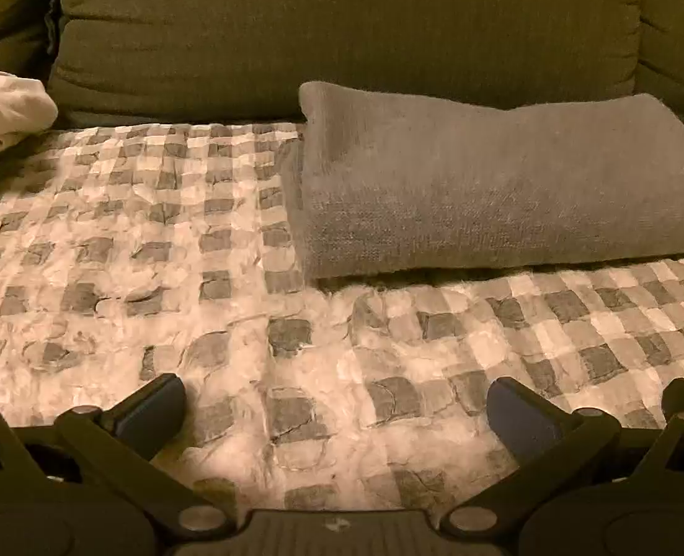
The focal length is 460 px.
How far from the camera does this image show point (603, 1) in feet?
0.90

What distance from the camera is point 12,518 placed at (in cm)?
5.0

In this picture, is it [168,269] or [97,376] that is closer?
[97,376]

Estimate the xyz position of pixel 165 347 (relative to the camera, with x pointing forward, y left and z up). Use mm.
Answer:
(149, 60, -24)

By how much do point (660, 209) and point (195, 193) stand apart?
0.23m

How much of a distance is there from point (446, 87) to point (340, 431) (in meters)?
0.25

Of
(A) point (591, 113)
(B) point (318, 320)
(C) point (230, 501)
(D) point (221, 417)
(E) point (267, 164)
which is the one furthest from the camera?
(E) point (267, 164)

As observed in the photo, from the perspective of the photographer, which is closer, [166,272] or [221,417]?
[221,417]

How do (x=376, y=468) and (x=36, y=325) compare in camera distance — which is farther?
(x=36, y=325)

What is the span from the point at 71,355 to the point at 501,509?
0.467ft

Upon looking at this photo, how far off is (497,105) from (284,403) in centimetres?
26.1

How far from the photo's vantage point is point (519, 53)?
28.3 centimetres

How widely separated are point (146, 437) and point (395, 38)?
276 mm

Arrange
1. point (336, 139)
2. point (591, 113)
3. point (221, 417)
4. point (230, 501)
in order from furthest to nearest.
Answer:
point (591, 113) → point (336, 139) → point (221, 417) → point (230, 501)

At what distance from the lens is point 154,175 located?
24.4cm

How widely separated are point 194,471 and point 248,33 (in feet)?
0.87

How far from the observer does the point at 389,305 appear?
0.17 m

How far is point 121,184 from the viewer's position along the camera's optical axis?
0.23 m

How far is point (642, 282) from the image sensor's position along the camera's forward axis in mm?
183

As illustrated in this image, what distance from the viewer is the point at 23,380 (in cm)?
12.8

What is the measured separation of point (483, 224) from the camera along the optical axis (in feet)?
0.54

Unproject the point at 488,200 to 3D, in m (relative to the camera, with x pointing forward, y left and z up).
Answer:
(0.166, -0.055, 0.029)

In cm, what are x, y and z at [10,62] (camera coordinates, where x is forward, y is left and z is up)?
(31.0, 30.6, 19.9)
